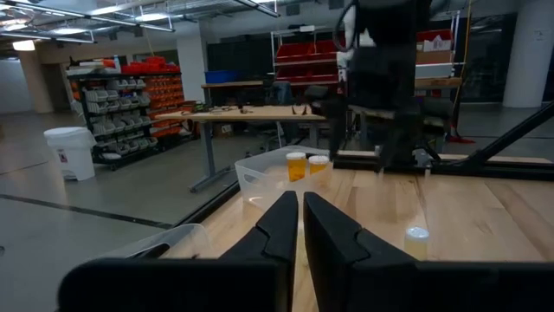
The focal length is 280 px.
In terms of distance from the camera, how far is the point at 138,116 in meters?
4.40

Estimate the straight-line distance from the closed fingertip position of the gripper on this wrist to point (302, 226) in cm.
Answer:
39.8

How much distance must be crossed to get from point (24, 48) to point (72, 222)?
15.855ft

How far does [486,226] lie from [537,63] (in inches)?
221.74

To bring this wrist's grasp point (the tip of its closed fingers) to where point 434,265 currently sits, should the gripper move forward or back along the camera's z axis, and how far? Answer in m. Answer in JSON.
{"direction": "back", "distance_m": 0.073}

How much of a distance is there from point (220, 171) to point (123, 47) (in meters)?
4.28

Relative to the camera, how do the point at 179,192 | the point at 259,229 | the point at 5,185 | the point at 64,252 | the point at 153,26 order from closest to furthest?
the point at 259,229 → the point at 64,252 → the point at 179,192 → the point at 5,185 → the point at 153,26

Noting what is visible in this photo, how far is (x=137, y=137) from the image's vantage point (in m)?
4.43

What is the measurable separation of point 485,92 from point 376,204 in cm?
566.2

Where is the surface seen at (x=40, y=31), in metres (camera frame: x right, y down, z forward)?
(-4.644, -2.471, 5.393)

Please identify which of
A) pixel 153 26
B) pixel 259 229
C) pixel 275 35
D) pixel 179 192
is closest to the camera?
pixel 259 229

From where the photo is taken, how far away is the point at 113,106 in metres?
4.00

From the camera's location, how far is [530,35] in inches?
171.51

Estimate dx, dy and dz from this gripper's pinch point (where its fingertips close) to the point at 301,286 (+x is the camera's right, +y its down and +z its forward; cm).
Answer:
(1.8, 14.3, 24.5)

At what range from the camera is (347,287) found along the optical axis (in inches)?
2.41

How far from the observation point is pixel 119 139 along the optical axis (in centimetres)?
417.2

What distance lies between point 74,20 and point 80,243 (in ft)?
17.63

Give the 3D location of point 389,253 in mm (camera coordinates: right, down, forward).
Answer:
(24, 21, 62)

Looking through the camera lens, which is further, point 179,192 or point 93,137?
point 93,137

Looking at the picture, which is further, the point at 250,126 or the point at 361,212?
the point at 250,126

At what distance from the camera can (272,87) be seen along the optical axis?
3.64m

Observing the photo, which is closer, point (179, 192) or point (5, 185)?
point (179, 192)

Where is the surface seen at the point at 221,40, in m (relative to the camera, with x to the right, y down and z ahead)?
(-1.183, -2.418, 5.699)

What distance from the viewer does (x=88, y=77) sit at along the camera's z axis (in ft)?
12.23

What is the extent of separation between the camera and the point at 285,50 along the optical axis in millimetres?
4339

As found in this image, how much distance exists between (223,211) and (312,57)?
4.00 metres

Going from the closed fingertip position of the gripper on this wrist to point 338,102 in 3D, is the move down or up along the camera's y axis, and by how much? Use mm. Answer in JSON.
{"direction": "up", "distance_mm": 94}
